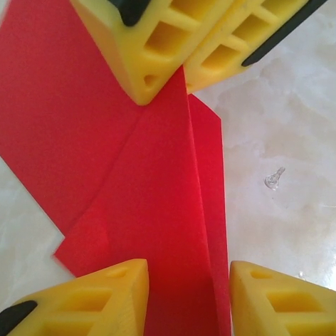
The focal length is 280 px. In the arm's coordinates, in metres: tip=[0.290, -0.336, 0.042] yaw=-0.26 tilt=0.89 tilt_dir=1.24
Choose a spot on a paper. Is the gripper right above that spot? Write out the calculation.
Paper: at (157, 198)
Spot straight below the gripper: (188, 275)
Error right in the image ≈ -0.013 m
Error up in the image ≈ 0.026 m
Image right, in the arm's axes = (cos(yaw), sin(yaw)) = (cos(-0.26), sin(-0.26)) = (0.966, -0.257)
Image up, in the arm's axes = (-sin(yaw), cos(yaw)) = (0.257, 0.966)
Move = error right × image right + error up × image up = -0.013 × (0.966, -0.257) + 0.026 × (0.257, 0.966) = (-0.006, 0.028) m
New position = tip + move = (0.290, -0.336) + (-0.006, 0.028) = (0.284, -0.308) m
Length of the move = √((-0.006)² + 0.028²) = 0.029 m
Lined up (within 0.02 m)? 0.029 ≥ 0.02, so no
